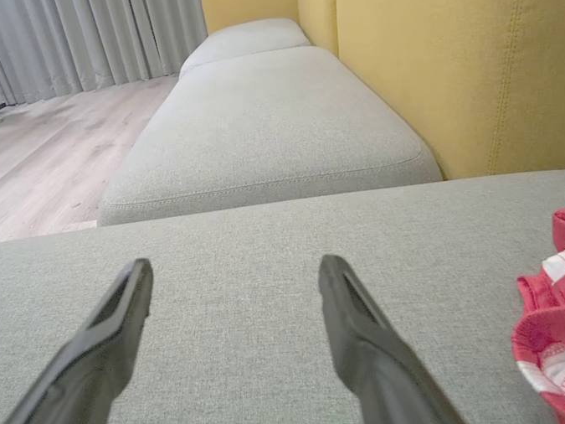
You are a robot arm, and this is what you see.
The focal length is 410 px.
depth to the point at [223, 88]: 106.9 centimetres
sensor-to-yellow backrest at [531, 45] distance: 52.4 centimetres
estimated depth of the point at [423, 234]: 38.2 centimetres
the point at [431, 88] range from camera: 71.4 centimetres
depth to the point at [172, 5]: 339.8 centimetres
lens-to-point at [359, 22] distance: 120.3 centimetres
point-to-point distance the yellow backrest at [531, 45]–the point at [172, 5]: 345.5 centimetres
